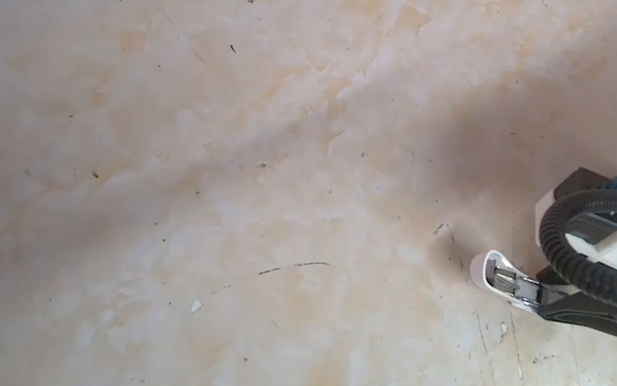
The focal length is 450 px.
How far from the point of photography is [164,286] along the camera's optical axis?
32.5cm

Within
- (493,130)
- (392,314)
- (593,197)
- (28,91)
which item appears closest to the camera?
(593,197)

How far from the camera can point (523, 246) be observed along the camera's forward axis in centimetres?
35.9

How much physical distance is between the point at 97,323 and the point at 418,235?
0.700ft

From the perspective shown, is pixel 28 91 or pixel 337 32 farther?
pixel 337 32

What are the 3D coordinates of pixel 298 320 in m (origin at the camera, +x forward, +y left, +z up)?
(0.324, 0.004, -0.081)

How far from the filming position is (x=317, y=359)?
316mm

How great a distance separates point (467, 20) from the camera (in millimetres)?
434

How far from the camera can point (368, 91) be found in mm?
391

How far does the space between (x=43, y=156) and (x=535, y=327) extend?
0.365 m

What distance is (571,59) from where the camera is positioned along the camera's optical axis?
17.25 inches

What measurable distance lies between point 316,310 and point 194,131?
149 millimetres

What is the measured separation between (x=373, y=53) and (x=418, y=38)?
2.00 inches

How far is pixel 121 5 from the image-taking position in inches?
15.33

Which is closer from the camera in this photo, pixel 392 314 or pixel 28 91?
pixel 392 314

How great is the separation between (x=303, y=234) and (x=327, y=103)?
0.350 ft

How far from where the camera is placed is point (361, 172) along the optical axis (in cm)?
36.6

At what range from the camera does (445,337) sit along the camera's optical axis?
0.328 metres

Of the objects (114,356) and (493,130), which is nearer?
(114,356)

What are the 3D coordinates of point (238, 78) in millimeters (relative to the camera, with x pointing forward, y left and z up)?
(381, 49, 83)

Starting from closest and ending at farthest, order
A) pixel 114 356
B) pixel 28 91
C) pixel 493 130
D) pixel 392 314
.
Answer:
pixel 114 356 < pixel 392 314 < pixel 28 91 < pixel 493 130

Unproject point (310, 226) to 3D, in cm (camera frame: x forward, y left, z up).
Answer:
(34.7, -0.5, -2.3)

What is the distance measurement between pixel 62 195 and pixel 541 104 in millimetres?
394
